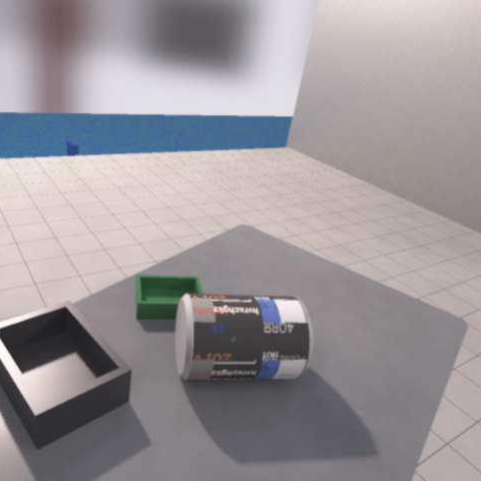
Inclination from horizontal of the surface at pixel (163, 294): 2°
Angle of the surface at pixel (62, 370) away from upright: 90°
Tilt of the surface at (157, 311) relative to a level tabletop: 90°
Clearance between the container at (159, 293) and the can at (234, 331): 3 cm
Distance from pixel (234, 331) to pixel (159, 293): 16 cm
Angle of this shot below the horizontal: 26°
